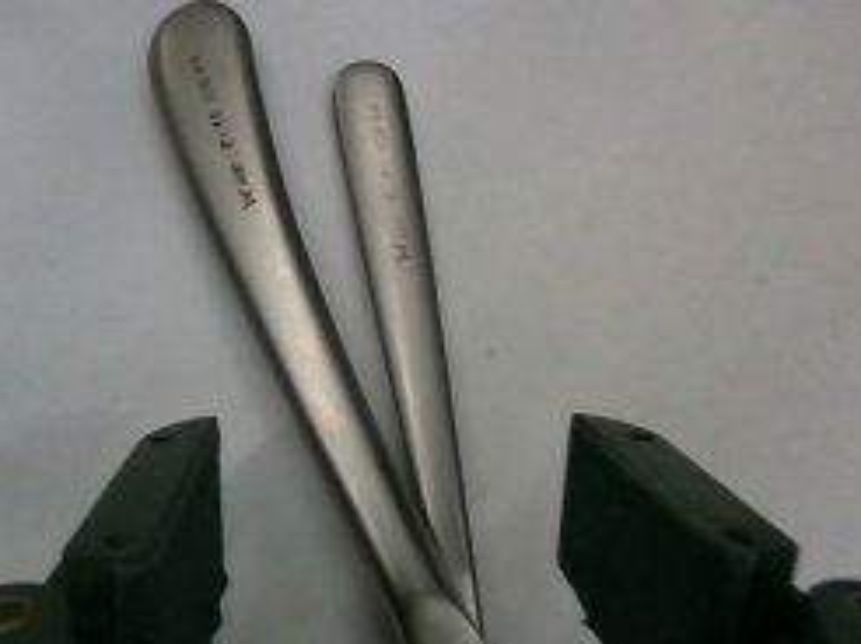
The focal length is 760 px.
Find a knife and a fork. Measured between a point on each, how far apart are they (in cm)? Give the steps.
Knife: pixel (330, 393), depth ≈ 12.2 cm
Fork: pixel (404, 281), depth ≈ 13.1 cm
Gap across the image ≈ 2.3 cm
Depth gap = 13.1 − 12.2 = 0.9 cm
Distance = √(gap across the image² + depth gap²) = √(2.3² + 0.9²) = 2.5 cm
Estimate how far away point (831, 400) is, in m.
0.141
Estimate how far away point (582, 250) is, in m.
0.139
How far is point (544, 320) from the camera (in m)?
0.136
